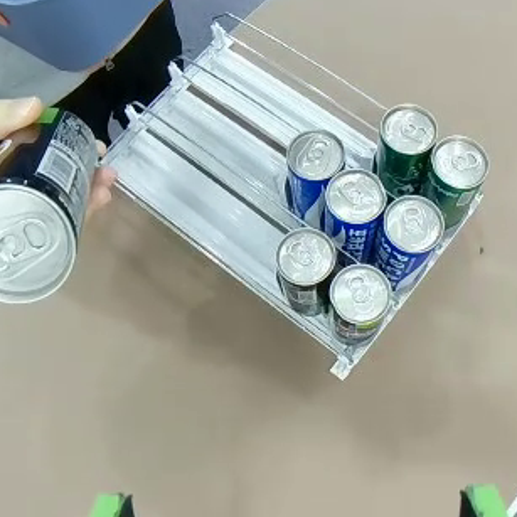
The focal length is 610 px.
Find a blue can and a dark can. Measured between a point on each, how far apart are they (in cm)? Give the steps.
Blue can: at (415, 224), depth ≈ 49.7 cm
Dark can: at (406, 132), depth ≈ 51.7 cm
Difference across the image ≈ 8.7 cm
Depth difference = 51.7 - 49.7 = 2.0 cm
Distance = sqrt(difference across the image^2 + depth difference^2) = sqrt(8.7^2 + 2.0^2) = 8.9 cm
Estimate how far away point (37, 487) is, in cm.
59.6
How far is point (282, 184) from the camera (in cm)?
65.5
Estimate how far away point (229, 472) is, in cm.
59.6
